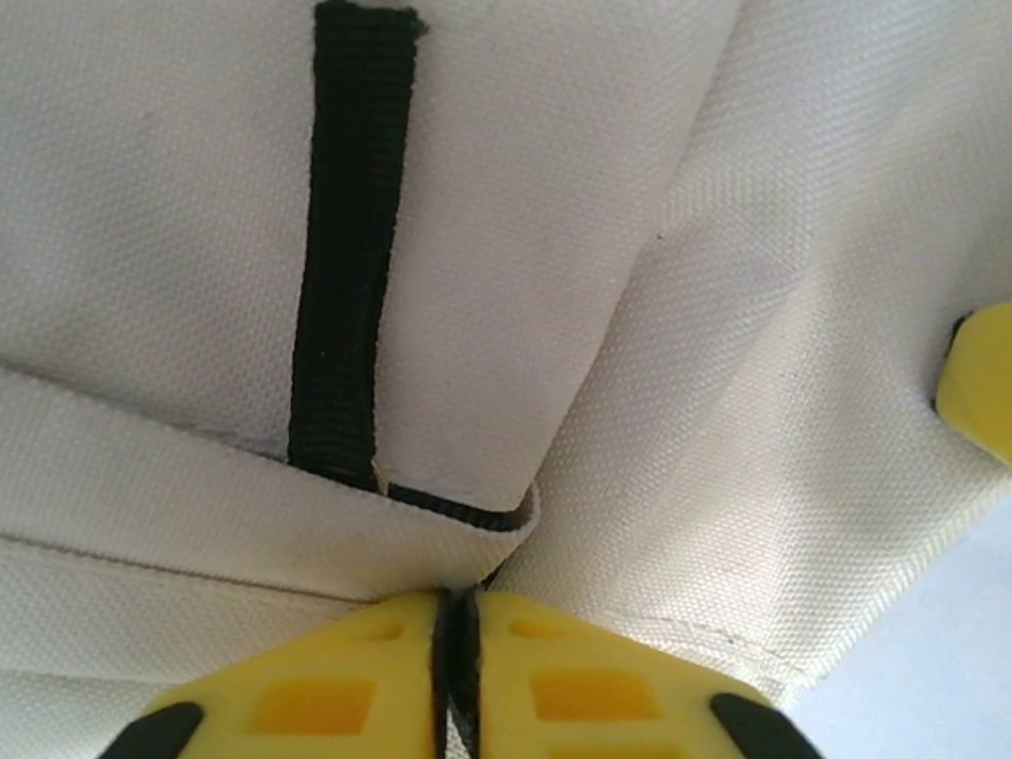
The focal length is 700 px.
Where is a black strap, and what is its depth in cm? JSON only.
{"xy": [348, 226], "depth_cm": 7.4}
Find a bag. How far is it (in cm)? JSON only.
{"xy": [144, 261], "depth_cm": 7.1}
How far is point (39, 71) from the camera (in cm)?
6.5
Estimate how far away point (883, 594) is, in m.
0.097
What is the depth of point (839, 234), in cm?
8.5
